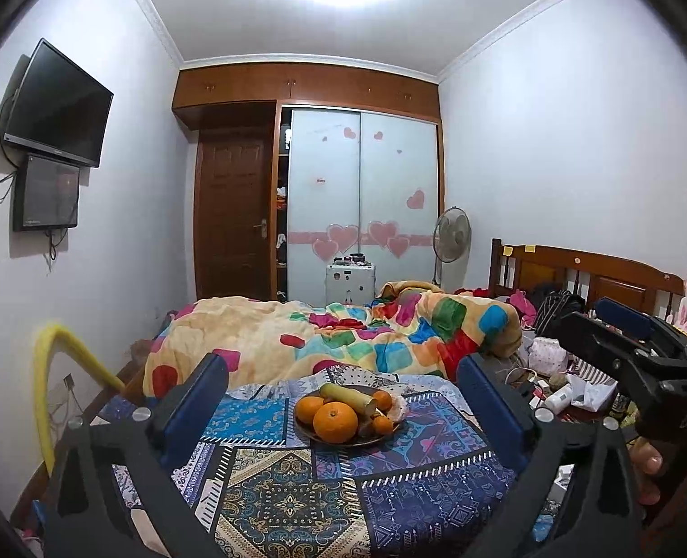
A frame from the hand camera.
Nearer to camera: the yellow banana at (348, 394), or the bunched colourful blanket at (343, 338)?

The yellow banana.

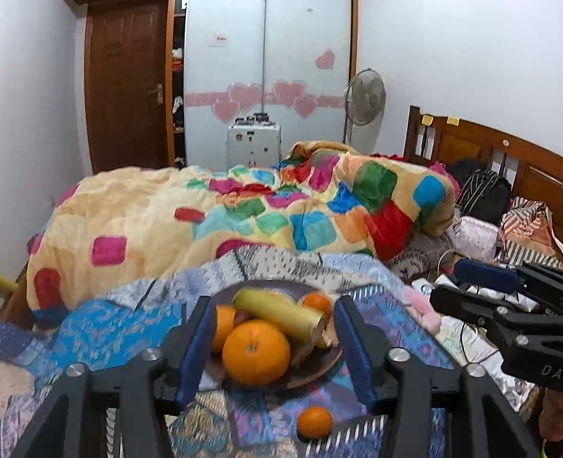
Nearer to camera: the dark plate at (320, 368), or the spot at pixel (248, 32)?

The dark plate at (320, 368).

